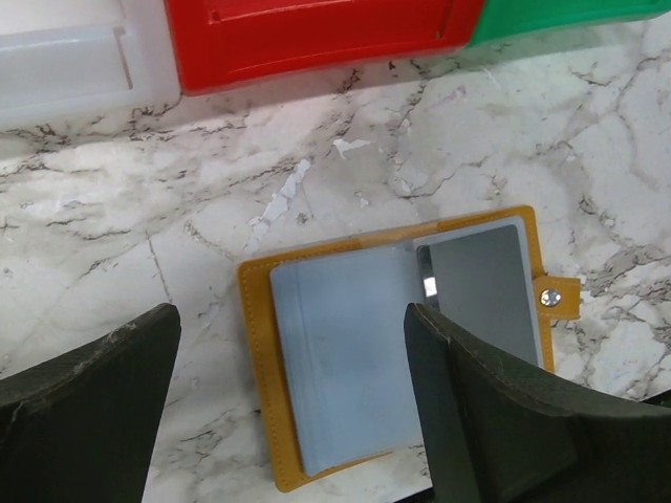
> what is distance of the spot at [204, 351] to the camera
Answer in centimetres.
Approximately 19.1 cm
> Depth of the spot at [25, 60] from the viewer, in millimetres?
Approximately 129 mm
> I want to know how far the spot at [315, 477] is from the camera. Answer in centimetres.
Approximately 20.4 cm
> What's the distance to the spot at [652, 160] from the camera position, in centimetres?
Approximately 27.4 cm
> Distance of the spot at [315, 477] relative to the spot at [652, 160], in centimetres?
Approximately 26.1 cm
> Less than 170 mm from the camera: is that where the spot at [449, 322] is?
Yep
